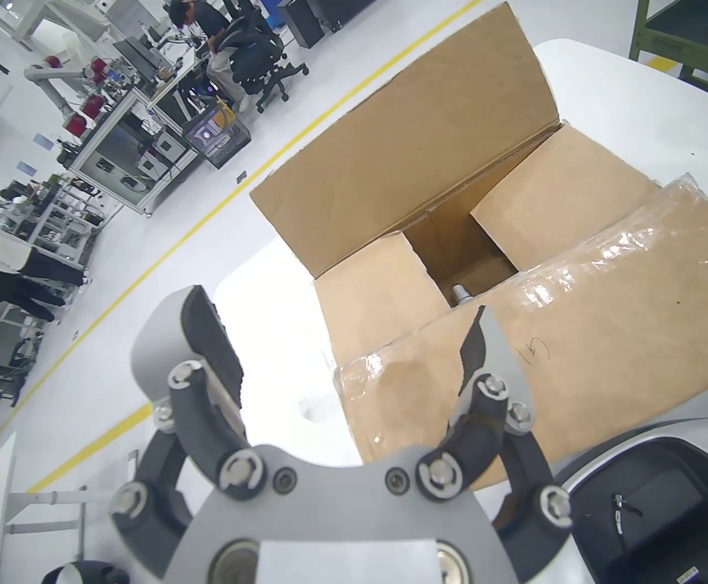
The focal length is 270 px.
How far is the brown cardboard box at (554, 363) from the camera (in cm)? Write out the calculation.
Actual size ≈ 12.4 cm
Edges: (508, 280), (598, 442)
Size in pixels = √((598 - 508)² + (442 - 280)²) = 185 px
Depth = focal length · actual size / size in pixels = 270 · 12.4 / 185 = 18.1 cm
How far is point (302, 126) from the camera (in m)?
2.14
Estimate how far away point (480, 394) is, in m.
0.08
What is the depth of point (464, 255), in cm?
38.0
